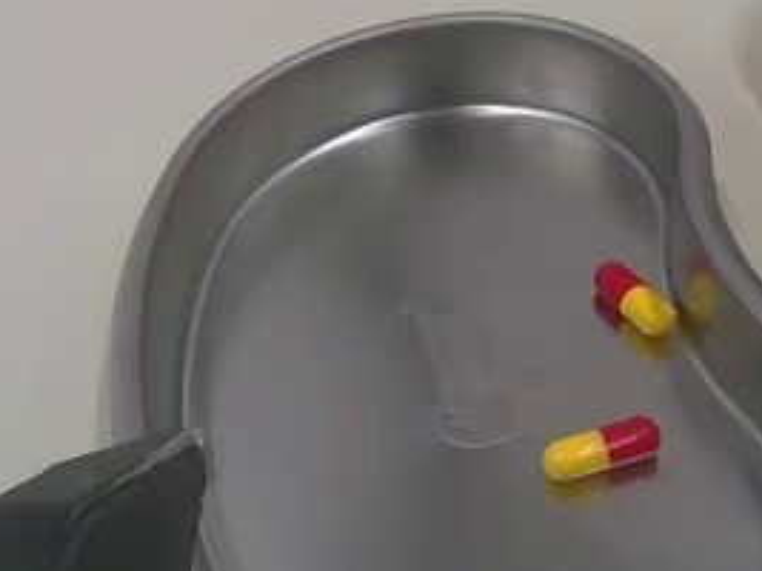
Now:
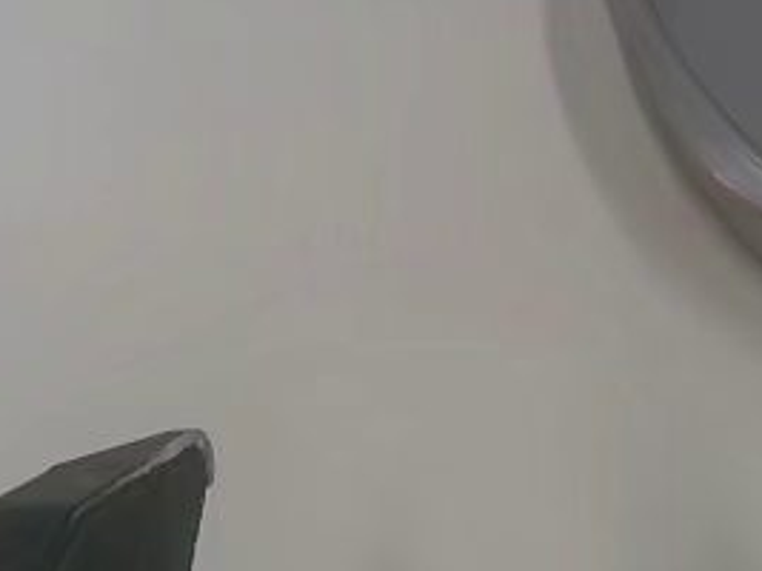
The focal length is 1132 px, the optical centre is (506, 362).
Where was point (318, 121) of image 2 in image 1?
out of view
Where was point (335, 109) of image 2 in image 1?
out of view
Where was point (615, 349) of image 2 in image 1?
out of view
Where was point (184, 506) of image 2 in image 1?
on the gripper
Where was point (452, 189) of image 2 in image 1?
out of view
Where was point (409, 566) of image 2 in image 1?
out of view
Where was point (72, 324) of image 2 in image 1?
out of view
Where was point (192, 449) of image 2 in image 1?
on the gripper
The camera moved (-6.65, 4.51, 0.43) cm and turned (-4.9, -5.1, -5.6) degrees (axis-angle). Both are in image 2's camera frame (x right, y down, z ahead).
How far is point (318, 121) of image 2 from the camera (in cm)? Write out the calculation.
In image 1: out of view, so can't triangulate
Depth by eye ≈ 20.5 cm
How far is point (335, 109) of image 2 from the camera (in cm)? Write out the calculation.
In image 1: out of view, so can't triangulate
Depth by eye ≈ 20.7 cm
